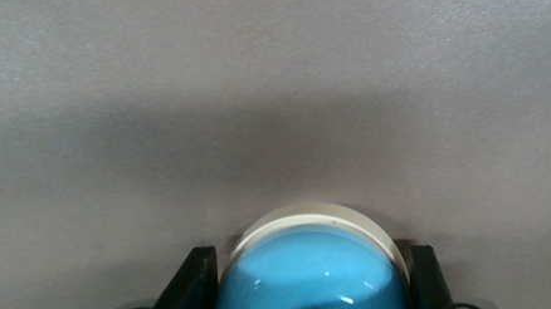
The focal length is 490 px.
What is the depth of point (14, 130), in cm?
16.1
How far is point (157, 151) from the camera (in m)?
0.160
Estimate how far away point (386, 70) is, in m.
0.157
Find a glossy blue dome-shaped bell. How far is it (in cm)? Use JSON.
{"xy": [311, 298], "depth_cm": 12.6}
